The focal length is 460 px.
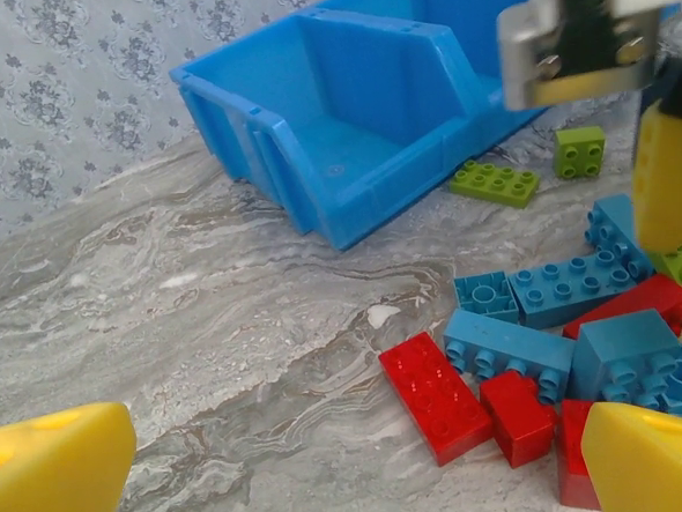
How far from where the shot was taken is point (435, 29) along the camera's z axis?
339 mm

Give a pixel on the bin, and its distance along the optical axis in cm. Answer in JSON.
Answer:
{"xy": [356, 131], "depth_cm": 47.9}

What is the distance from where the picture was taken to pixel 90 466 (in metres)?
0.081

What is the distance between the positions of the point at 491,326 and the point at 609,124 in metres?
0.267

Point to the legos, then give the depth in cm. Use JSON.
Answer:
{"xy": [518, 350], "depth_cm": 22.4}

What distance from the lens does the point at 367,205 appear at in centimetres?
31.9

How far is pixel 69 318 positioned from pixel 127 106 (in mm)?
292

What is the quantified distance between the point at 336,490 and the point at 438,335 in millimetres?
107

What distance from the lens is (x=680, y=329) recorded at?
0.734 ft

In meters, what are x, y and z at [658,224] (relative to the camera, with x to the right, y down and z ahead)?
(0.136, -0.013, 0.189)

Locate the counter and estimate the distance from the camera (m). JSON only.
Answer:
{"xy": [206, 304], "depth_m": 0.349}

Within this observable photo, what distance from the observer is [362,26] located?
1.261 feet

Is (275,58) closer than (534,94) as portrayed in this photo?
No

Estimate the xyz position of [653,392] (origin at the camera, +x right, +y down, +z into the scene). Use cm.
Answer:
(13.4, 5.8, 18.9)

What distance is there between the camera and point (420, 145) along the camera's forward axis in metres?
0.336

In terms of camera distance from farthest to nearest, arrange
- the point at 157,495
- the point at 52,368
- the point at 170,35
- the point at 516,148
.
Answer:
the point at 170,35
the point at 516,148
the point at 52,368
the point at 157,495

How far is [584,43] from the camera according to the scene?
0.113 meters

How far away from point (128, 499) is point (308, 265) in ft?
0.619

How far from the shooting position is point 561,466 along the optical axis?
0.192 m

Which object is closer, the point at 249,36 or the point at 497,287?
the point at 497,287
